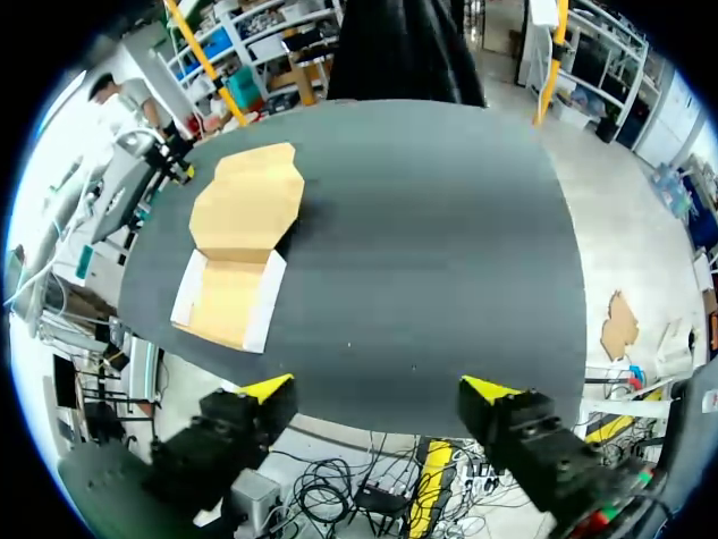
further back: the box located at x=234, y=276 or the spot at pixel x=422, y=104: The spot at pixel x=422, y=104
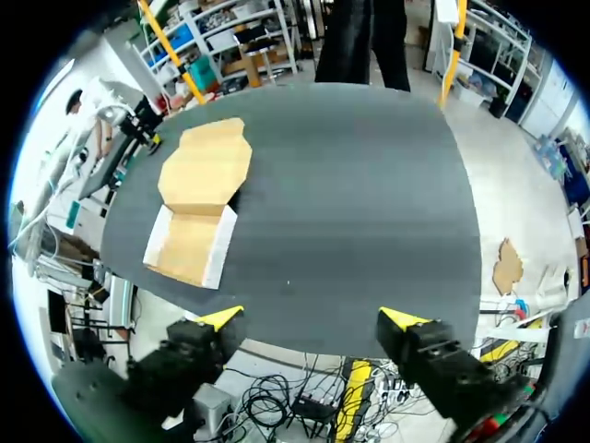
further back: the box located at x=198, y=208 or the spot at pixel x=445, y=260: The box located at x=198, y=208
